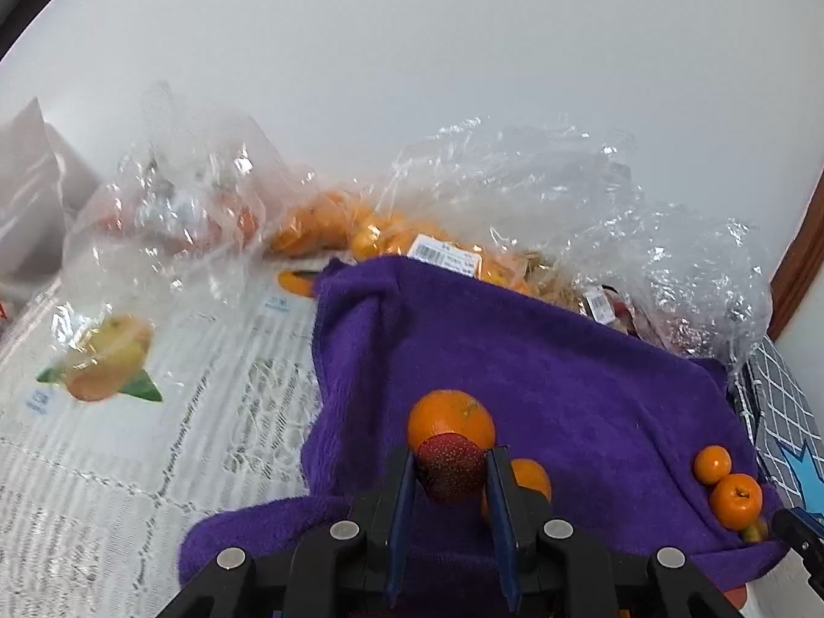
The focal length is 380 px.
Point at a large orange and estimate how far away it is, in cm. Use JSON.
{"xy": [443, 412], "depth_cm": 16.4}
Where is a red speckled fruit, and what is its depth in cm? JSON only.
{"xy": [449, 461], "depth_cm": 11.4}
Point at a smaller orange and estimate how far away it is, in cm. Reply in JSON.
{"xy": [714, 461], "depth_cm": 22.4}
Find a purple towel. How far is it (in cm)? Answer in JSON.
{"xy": [615, 417], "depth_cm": 25.7}
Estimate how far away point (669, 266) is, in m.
0.36
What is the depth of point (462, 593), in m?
0.11
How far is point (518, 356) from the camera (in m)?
0.27
